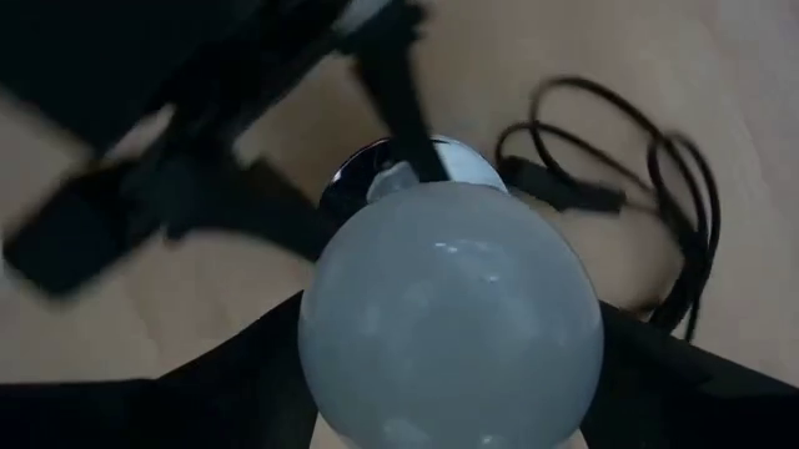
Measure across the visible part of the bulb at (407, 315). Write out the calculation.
Actual span: about 5.7 cm
Endpoints: (301, 315), (599, 315)
Span in the image = 599 - 301 = 298 px
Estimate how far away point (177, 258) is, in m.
0.220
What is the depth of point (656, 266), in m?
0.230
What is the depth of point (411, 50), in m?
0.127
